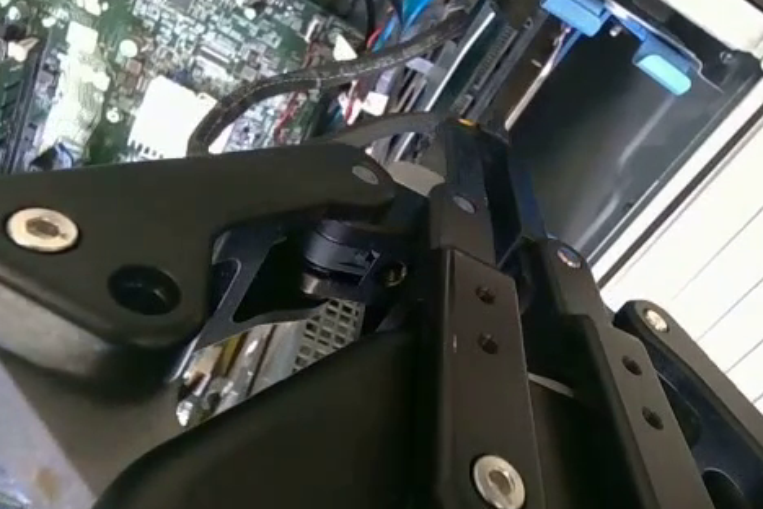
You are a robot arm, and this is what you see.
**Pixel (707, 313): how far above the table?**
0.0 cm.

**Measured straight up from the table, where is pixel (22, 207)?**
26.3 cm.

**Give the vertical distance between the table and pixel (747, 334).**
0.0 cm.

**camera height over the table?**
32.1 cm.

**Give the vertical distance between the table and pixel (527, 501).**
28.2 cm.

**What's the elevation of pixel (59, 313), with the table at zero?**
27.4 cm.

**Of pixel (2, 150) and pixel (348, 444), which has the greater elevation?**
Pixel (348, 444).

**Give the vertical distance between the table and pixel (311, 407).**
27.2 cm.

